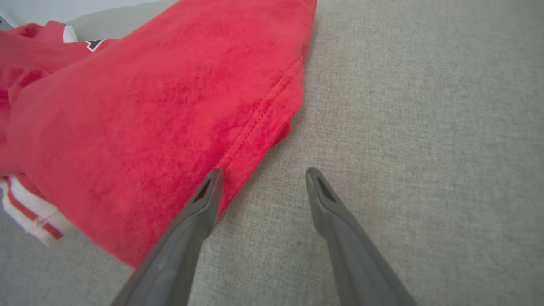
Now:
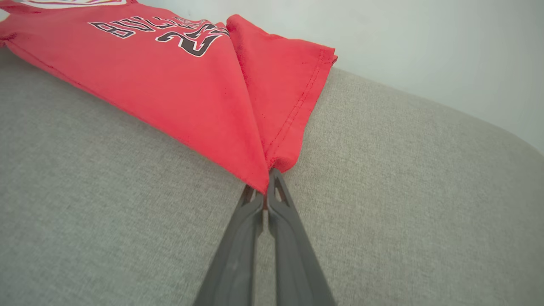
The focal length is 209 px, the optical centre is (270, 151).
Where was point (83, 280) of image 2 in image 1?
[303, 192]
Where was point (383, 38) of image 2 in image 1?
out of view
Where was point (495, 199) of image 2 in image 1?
out of view
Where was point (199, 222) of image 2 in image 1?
[394, 122]
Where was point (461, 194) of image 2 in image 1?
out of view
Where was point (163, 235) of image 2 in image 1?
[362, 139]
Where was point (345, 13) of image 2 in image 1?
out of view
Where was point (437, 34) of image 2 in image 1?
out of view
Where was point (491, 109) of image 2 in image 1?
out of view
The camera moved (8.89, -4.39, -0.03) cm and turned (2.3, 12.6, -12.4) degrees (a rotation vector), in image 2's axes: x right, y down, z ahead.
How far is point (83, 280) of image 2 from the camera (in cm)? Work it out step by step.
In image 1: (303, 192)
Lens distortion: too large to triangulate
Depth ≈ 10.8 cm
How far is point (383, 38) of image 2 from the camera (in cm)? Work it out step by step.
In image 1: out of view, so can't triangulate
Depth ≈ 36.0 cm
